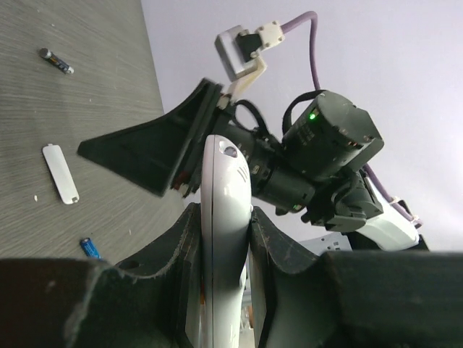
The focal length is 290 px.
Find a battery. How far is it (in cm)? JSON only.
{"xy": [45, 54], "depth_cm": 28.8}
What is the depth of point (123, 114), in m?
0.48
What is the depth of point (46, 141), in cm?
27.8
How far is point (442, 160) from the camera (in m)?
0.79
